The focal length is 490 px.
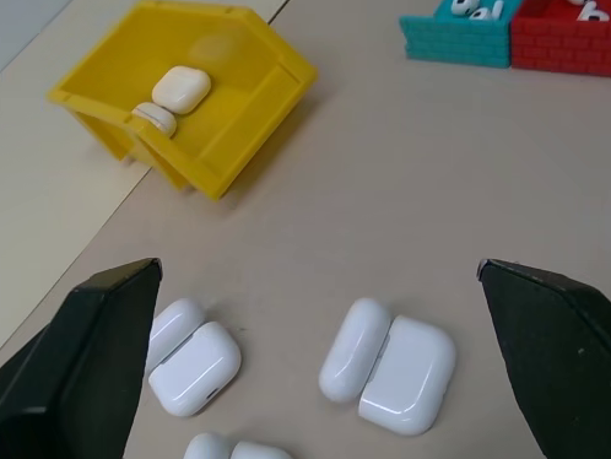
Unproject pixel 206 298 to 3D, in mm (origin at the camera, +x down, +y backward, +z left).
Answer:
(43, -299, 62)

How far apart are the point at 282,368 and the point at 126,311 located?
185 mm

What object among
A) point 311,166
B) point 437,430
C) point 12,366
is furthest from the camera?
point 311,166

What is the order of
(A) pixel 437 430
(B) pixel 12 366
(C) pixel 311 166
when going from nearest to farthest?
(B) pixel 12 366 → (A) pixel 437 430 → (C) pixel 311 166

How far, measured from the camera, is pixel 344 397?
0.721ft

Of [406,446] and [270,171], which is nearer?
[406,446]

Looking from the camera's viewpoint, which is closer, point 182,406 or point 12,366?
point 12,366

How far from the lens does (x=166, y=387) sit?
0.255 meters

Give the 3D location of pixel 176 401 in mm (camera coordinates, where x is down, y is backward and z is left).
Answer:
(92, -251, 69)

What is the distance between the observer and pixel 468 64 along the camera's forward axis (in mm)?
330

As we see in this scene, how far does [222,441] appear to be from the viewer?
22.7cm

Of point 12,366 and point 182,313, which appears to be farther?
point 182,313

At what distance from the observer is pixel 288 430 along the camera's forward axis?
0.234 m

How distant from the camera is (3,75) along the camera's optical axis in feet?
2.074

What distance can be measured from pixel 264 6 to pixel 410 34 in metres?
0.183

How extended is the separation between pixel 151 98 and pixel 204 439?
291mm

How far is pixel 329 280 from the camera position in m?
0.274

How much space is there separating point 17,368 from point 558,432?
0.265 feet

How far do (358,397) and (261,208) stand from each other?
146 mm

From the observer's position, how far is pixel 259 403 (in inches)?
9.72

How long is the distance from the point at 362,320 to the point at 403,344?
0.021 meters

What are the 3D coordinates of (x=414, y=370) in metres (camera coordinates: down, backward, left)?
(0.062, -0.215, -0.048)

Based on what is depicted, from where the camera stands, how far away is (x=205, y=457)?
21.6cm
